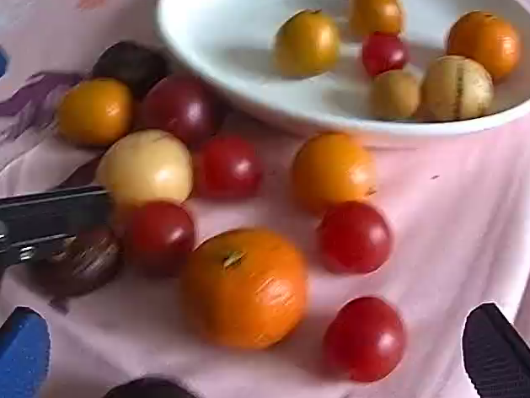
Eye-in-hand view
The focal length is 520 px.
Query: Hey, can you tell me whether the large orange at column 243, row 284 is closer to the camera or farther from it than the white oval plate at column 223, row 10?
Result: Closer.
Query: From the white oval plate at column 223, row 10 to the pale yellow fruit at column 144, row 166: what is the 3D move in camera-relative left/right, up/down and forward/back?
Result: Left by 0.02 m; down by 0.11 m; back by 0.14 m.
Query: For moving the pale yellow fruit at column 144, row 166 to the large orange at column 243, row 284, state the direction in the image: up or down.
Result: Down.
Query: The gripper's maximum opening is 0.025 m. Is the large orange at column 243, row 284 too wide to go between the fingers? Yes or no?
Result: Yes.
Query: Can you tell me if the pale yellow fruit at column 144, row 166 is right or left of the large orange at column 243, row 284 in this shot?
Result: Left.
